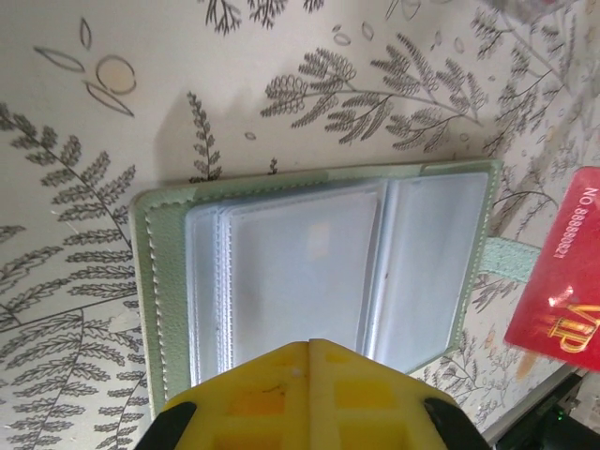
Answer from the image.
Gripper fingertips to the red credit card @ (555, 322), straight line: more than 4.1 cm? (Y/N)

Y

Left or right: which way does the pale green card holder @ (157, 211) travel to reach the red credit card @ (555, 322) in this shot?

right

Which vertical direction in the image takes the gripper toward the pale green card holder @ (157, 211), down or up?

up

The red credit card @ (555, 322) is fixed. To meet it, should the pale green card holder @ (157, 211) go farther from the camera or closer to the camera? Reply with one of those two words.

farther

